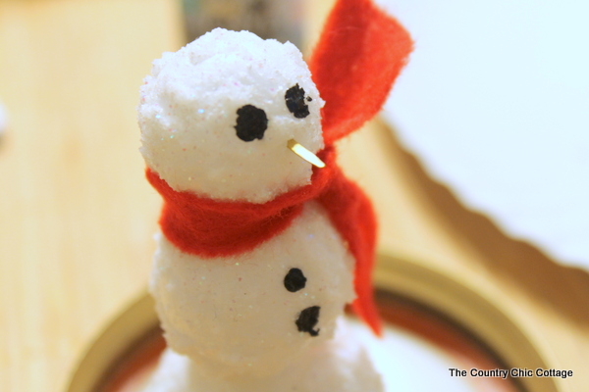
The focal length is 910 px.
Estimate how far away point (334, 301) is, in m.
0.138
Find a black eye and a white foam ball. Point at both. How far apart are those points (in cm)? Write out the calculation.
Black eye: pixel (251, 122), depth: about 11.9 cm
White foam ball: pixel (252, 297), depth: about 13.2 cm
Gap across the image: about 2.4 cm
Depth gap = 13.2 - 11.9 = 1.3 cm
Straight-line distance = sqrt(gap across the image^2 + depth gap^2) = sqrt(2.4^2 + 1.3^2) = 2.7 cm
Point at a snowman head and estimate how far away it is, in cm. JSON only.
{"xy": [231, 117], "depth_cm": 11.9}
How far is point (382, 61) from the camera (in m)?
0.139
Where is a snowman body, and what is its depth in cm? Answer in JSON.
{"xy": [274, 278], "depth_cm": 13.2}
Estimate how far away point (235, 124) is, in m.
0.119
